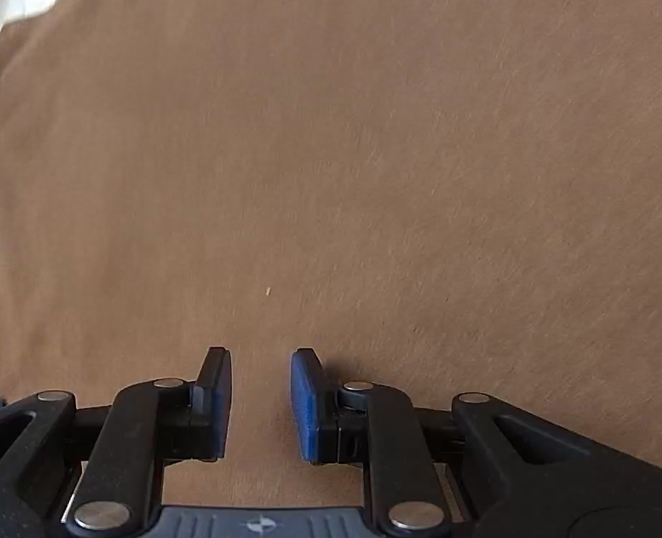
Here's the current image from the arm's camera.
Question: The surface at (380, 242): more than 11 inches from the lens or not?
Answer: Nope

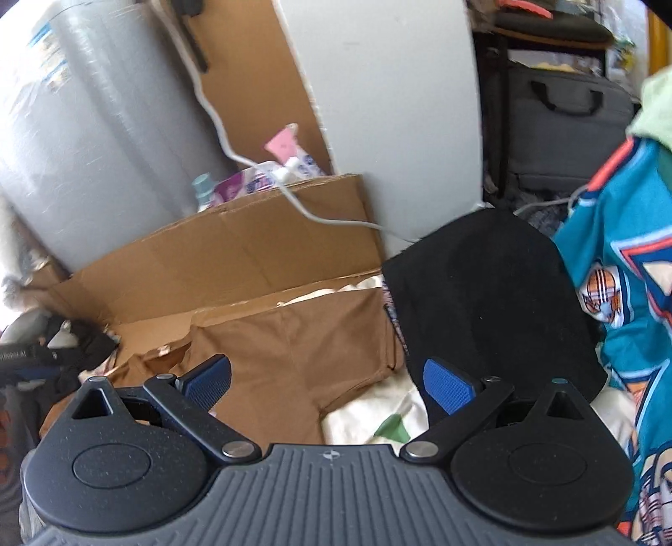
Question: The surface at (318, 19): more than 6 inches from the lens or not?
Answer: Yep

